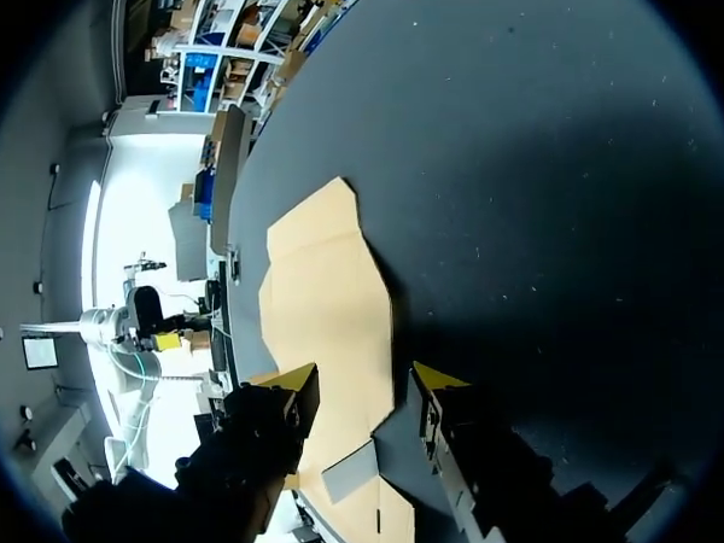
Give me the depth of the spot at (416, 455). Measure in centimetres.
11.5 cm

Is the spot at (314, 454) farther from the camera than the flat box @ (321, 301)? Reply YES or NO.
YES

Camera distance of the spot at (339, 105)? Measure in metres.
0.176 m

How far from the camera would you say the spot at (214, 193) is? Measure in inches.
60.7 in

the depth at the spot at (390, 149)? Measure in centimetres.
13.2 cm

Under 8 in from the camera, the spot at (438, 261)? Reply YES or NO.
YES

